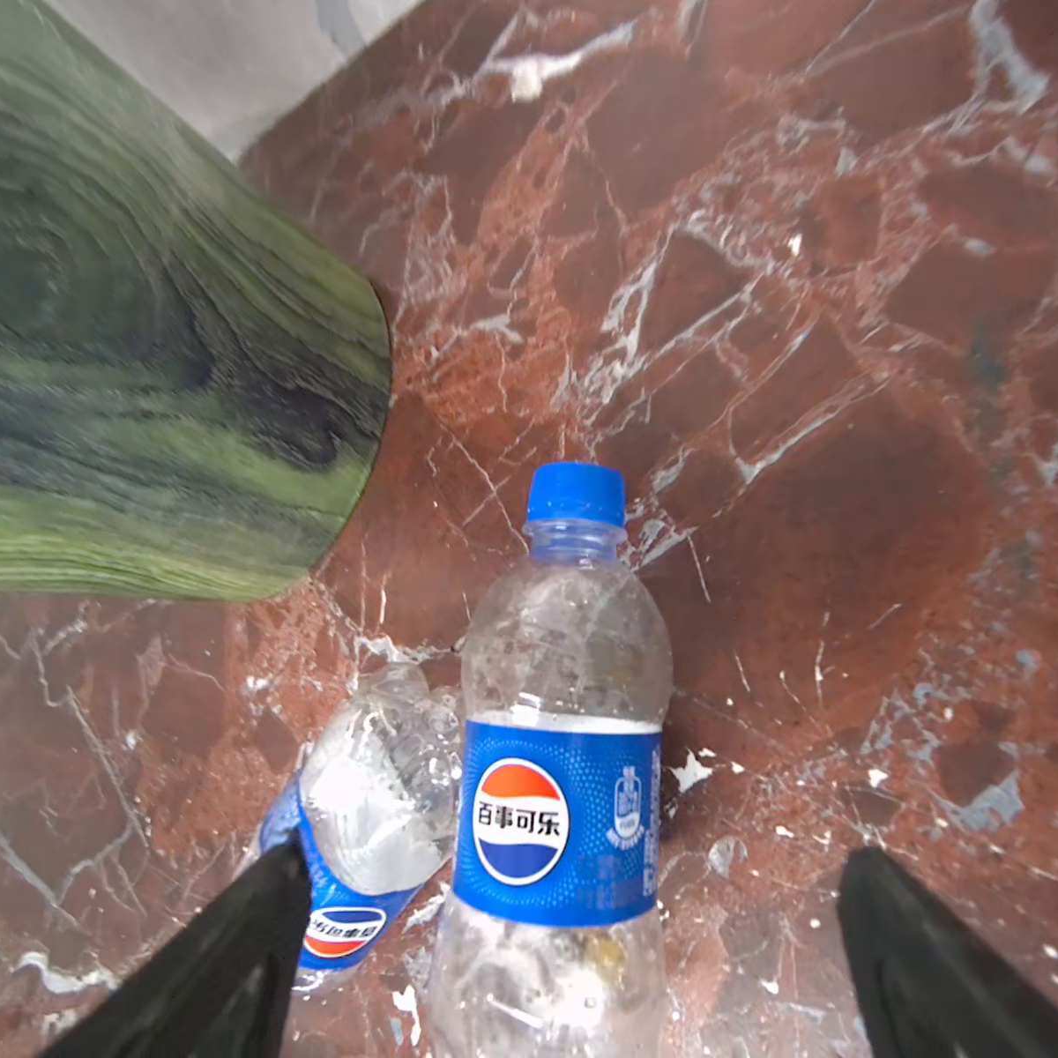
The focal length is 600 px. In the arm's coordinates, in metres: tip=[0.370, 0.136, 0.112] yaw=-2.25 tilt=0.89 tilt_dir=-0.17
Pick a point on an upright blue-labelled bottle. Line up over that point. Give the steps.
Upright blue-labelled bottle: at (559, 778)
Spot straight below the gripper: (734, 797)
Offset right in the picture ≈ -0.027 m
Offset up in the picture ≈ 0.008 m
Picture right, in the arm's axes = (cos(yaw), sin(yaw)) = (cos(-2.25), sin(-2.25)) = (-0.628, -0.778)
Picture up, in the arm's axes = (-sin(yaw), cos(yaw)) = (0.778, -0.628)
Move = offset right * picture right + offset up * picture up = -0.027 * (-0.628, -0.778) + 0.008 * (0.778, -0.628) = (0.023, 0.016) m
New position = tip + move = (0.370, 0.136) + (0.023, 0.016) = (0.393, 0.152) m
Distance to move = sqrt(0.023^2 + 0.016^2) = 0.028 m
Lined up to begin with (within 0.02 m)? 0.028 >= 0.02, so no
